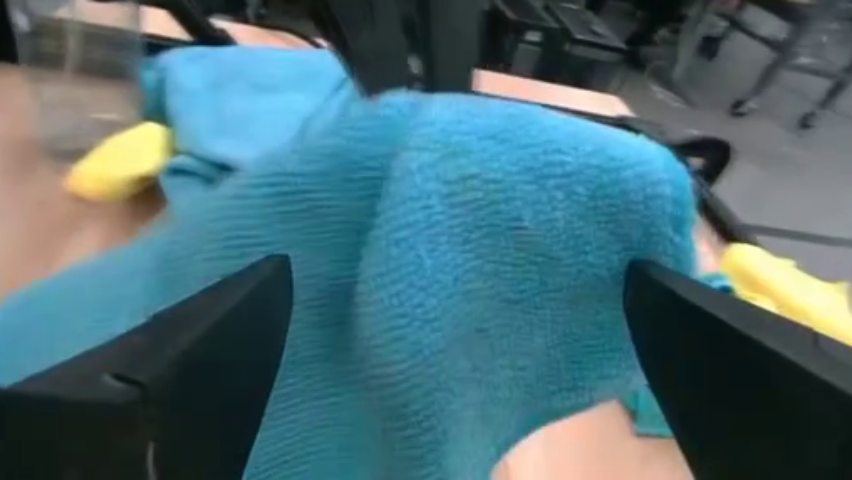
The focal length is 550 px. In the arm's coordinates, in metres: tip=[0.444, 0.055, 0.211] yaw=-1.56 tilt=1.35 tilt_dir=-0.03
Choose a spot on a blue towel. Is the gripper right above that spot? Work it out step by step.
Blue towel: pixel (462, 212)
Going straight down, the gripper lands at: (464, 273)
Offset right in the picture ≈ -0.003 m
Offset up in the picture ≈ 0.006 m
Picture right, in the arm's axes = (cos(yaw), sin(yaw)) = (cos(-1.56), sin(-1.56)) = (0.011, -1.000)
Picture up, in the arm's axes = (-sin(yaw), cos(yaw)) = (1.000, 0.011)
Move = offset right × picture right + offset up × picture up = -0.003 × (0.011, -1.000) + 0.006 × (1.000, 0.011) = (0.006, 0.003) m
New position = tip + move = (0.444, 0.055) + (0.006, 0.003) = (0.450, 0.058) m
Distance to move = √(0.006² + 0.003²) = 0.007 m
Lined up (within 0.02 m)? 0.007 < 0.02, so yes
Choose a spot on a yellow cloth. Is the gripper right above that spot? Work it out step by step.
Yellow cloth: pixel (118, 168)
Going straight down, the gripper lands at: (464, 273)
Offset right in the picture ≈ -0.185 m
Offset up in the picture ≈ 0.236 m
Picture right, in the arm's axes = (cos(yaw), sin(yaw)) = (cos(-1.56), sin(-1.56)) = (0.011, -1.000)
Picture up, in the arm's axes = (-sin(yaw), cos(yaw)) = (1.000, 0.011)
Move = offset right × picture right + offset up × picture up = -0.185 × (0.011, -1.000) + 0.236 × (1.000, 0.011) = (0.234, 0.188) m
New position = tip + move = (0.444, 0.055) + (0.234, 0.188) = (0.678, 0.243) m
Distance to move = √(0.234² + 0.188²) = 0.300 m
Lined up (within 0.02 m)? 0.300 ≥ 0.02, so no
